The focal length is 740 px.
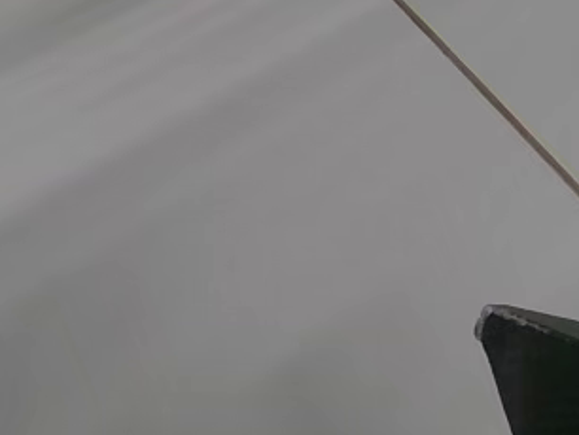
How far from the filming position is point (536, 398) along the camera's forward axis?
9.3cm

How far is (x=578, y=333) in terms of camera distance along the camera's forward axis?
8.7cm

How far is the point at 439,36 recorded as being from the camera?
28.1 centimetres

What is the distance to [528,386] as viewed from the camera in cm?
9.5
